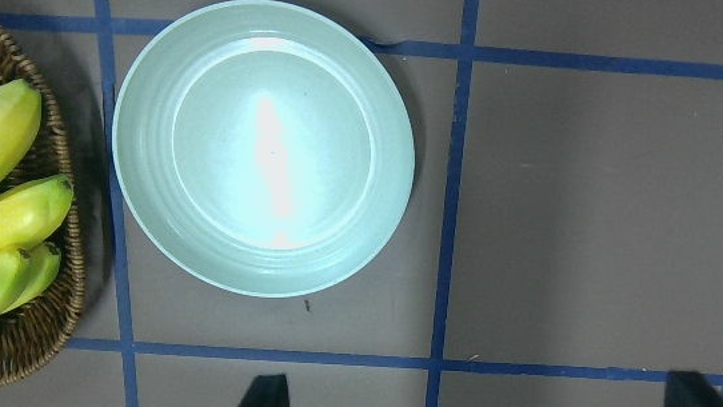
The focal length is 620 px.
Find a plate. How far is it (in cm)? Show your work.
Pixel: (264, 143)
Endpoints: (153, 39), (372, 258)
Size in pixels = √((372 - 153)² + (258 - 39)²) = 310 px
Real size ≈ 19.6 cm
Depth = focal length · real size / size in pixels = 620 · 19.6 / 310 = 39.2 cm
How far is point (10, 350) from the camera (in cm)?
44.7
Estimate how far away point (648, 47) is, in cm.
41.8
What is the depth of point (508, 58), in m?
0.418
